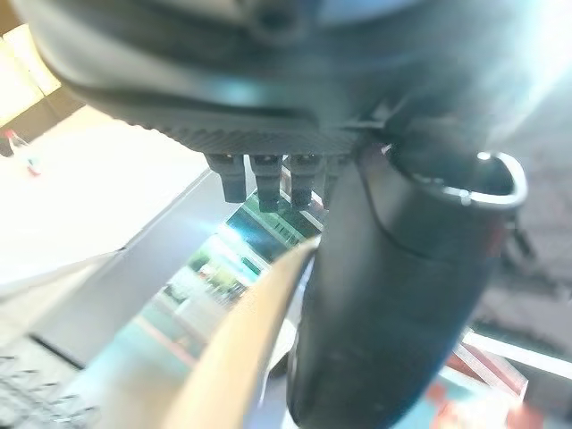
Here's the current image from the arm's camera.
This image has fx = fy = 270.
| range to the point at (380,248) (centimetres) | 5.7 |
| the point at (248,298) depth from viewpoint (centimetres) | 8.1 |
| which nearer the point at (290,336) vs the point at (310,372) | point at (310,372) |
| the point at (302,412) depth value (centimetres) | 8.5 |
| depth reading for the point at (437,206) (centimetres) | 5.0 |
| lens-to-point at (214,372) distance (centimetres) | 7.4 |
